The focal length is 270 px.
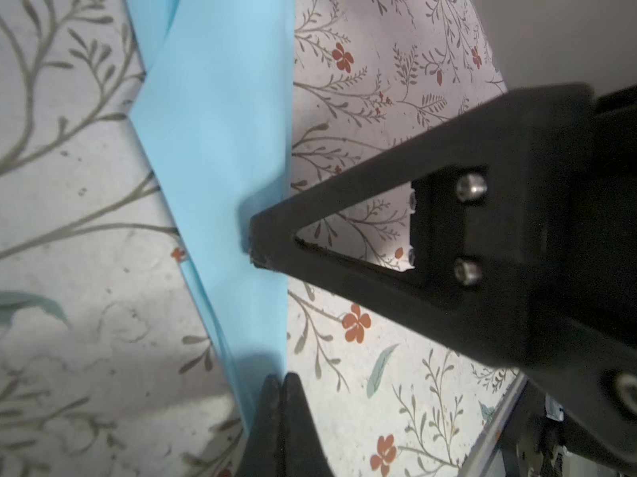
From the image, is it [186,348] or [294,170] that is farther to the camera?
[294,170]

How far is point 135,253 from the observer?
72 millimetres

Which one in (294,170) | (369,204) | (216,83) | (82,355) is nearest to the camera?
(82,355)

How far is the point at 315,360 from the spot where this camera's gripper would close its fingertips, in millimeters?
24

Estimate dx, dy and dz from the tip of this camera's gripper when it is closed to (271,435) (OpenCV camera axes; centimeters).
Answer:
(0.2, -0.4, -2.7)

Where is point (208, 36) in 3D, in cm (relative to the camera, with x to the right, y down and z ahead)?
(-3.9, -6.6, 8.8)

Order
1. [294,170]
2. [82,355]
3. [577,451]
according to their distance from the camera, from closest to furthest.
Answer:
[82,355]
[294,170]
[577,451]

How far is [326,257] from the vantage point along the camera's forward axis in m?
0.087

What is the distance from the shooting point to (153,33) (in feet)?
0.254

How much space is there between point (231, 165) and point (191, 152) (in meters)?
0.014

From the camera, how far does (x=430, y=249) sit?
9.4cm

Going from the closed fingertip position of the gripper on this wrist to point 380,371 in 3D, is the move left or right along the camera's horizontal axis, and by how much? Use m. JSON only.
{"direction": "right", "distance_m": 0.044}

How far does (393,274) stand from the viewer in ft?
0.336

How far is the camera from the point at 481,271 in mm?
74

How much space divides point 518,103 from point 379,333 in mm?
106

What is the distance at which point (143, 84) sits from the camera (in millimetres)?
75

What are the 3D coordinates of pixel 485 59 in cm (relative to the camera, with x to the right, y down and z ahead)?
(15.0, -15.3, 26.7)

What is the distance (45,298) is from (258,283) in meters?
0.059

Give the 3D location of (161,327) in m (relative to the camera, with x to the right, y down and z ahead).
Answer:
(-0.047, 0.025, 0.075)

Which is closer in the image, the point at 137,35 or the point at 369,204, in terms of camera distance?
the point at 137,35

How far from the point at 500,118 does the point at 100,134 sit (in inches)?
4.04

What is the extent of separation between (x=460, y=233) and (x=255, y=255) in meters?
0.060

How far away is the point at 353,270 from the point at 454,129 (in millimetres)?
44

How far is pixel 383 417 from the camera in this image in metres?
0.140

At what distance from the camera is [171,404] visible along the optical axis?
76mm

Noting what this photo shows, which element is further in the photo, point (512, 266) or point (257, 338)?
point (257, 338)

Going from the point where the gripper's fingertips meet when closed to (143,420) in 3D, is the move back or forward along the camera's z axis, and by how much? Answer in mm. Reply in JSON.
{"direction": "back", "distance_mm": 23}
